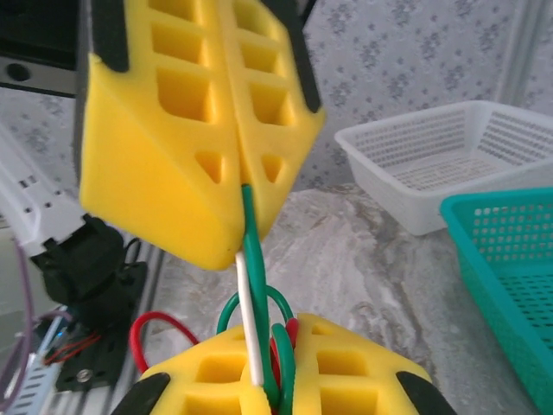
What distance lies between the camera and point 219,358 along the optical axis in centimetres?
7.2

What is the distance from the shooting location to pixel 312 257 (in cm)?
51.0

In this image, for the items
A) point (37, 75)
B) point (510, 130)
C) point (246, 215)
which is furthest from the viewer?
point (510, 130)

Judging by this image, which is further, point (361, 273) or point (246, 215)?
point (361, 273)

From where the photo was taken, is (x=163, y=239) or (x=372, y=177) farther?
(x=372, y=177)

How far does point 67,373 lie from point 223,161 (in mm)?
441

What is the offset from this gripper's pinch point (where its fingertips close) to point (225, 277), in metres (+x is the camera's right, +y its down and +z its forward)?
(-0.077, 0.067, 0.402)

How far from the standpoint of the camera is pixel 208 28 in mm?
71

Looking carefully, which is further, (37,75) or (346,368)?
(37,75)

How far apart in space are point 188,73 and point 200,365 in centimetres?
5.8

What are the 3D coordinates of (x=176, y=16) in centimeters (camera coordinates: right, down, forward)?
(-2.2, -4.2, 7.3)

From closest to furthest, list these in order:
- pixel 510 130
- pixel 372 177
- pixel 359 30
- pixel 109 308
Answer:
pixel 109 308, pixel 372 177, pixel 359 30, pixel 510 130

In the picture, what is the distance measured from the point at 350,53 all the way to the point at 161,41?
61.8cm

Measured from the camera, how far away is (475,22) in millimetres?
612

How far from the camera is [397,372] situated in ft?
0.205

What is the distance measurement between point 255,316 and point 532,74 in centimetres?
80.6

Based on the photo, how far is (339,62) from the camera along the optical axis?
0.617m

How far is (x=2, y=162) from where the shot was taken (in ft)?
1.078

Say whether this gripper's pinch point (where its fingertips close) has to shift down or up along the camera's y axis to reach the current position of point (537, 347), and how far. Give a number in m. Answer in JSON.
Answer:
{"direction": "down", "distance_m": 0.068}

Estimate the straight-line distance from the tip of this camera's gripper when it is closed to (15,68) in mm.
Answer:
112

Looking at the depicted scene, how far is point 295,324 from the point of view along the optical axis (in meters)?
0.085

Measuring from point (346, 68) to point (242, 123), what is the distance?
2.045 feet

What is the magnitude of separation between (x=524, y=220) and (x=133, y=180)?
0.487 meters

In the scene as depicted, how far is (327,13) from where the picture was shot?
0.571 meters

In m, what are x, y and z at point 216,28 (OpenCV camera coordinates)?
(-0.013, -0.038, 0.072)

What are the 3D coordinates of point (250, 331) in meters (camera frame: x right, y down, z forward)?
(-0.005, 0.023, 0.062)

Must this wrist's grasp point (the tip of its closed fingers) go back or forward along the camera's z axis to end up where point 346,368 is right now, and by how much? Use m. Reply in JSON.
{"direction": "back", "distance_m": 0.021}
